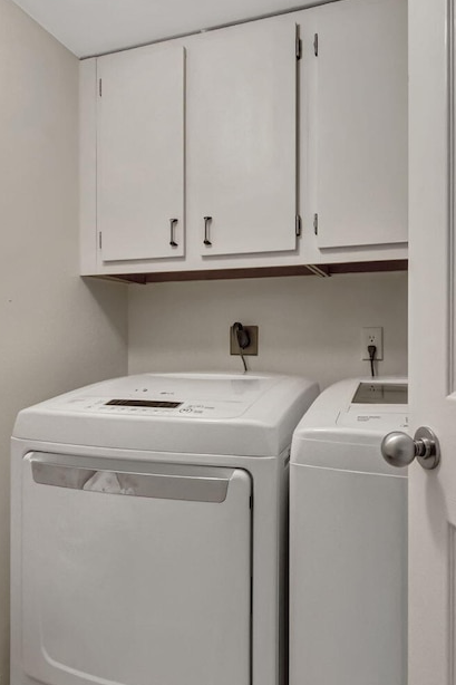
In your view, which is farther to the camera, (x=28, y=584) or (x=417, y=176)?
(x=28, y=584)

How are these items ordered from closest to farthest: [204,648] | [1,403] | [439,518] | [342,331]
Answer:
1. [439,518]
2. [204,648]
3. [1,403]
4. [342,331]

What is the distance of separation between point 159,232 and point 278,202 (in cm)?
44

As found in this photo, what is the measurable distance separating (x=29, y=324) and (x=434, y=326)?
4.34 ft

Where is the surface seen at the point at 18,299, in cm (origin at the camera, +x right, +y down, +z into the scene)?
(-66, -14, 160)

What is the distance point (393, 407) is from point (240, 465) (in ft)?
1.30

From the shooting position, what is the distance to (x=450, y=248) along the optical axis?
697mm

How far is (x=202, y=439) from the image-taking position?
1124mm

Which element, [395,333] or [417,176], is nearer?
[417,176]

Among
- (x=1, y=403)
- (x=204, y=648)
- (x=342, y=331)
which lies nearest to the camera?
(x=204, y=648)

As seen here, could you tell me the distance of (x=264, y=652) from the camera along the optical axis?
1.08 m

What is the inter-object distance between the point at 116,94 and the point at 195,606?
66.2 inches

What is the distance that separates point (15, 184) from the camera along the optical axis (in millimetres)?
1578

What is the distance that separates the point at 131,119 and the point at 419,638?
175 centimetres

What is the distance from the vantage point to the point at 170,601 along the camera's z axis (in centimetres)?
113

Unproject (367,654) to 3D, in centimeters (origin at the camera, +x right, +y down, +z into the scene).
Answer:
(28, 62, 98)

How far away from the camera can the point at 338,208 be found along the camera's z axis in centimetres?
154

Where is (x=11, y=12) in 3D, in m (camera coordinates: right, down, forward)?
(-0.67, -1.03, 1.56)

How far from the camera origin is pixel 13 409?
1.59 meters

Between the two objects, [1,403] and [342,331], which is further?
[342,331]

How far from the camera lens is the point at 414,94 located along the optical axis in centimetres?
78

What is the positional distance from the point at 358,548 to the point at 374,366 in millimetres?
897

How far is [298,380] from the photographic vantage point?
1.54 m
